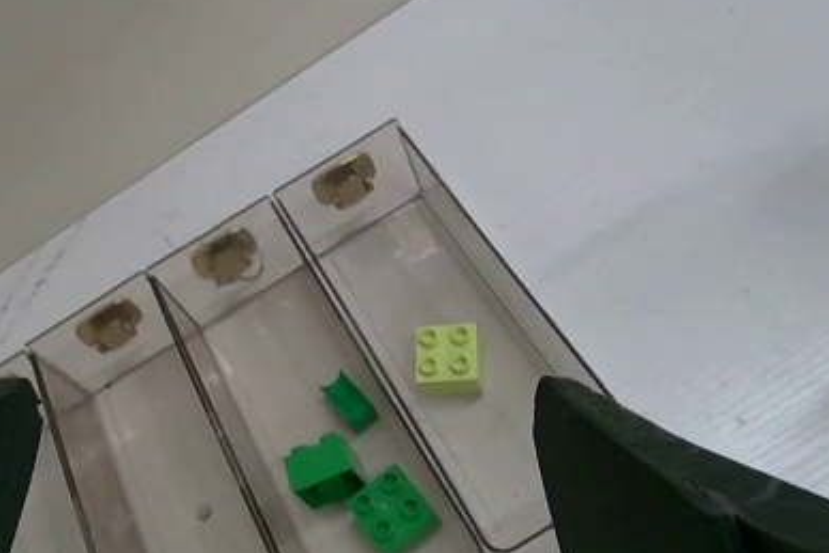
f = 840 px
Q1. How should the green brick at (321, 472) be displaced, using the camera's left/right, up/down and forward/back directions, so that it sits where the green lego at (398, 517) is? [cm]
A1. Right by 3.6 centimeters / down by 1.9 centimeters / back by 1.0 centimeters.

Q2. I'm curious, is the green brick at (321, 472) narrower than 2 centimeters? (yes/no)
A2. No.

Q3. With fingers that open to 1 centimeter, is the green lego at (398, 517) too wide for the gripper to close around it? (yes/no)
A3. Yes.

